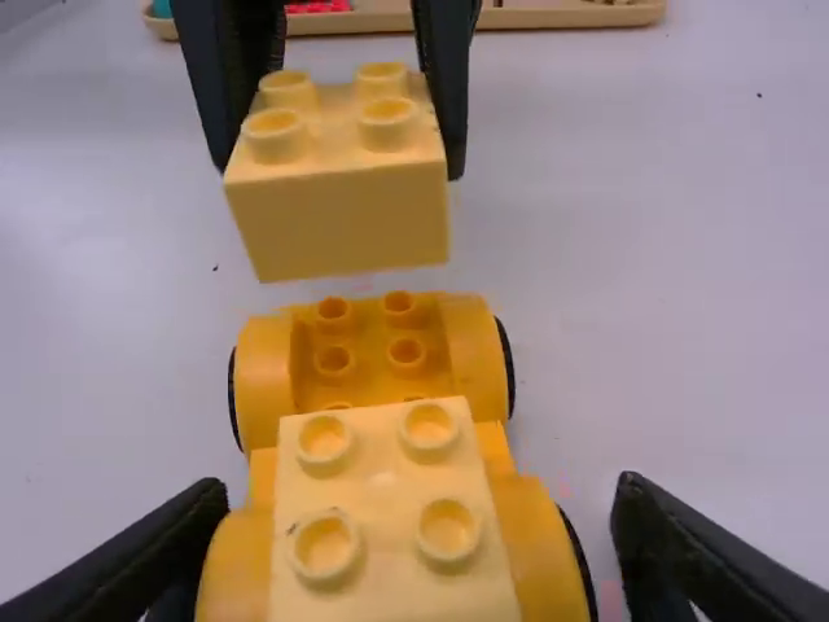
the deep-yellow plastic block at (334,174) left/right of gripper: left
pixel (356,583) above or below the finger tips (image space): below
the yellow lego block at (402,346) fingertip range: 3cm
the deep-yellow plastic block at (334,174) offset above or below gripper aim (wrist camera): up by 6cm
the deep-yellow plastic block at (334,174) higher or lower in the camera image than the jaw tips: higher
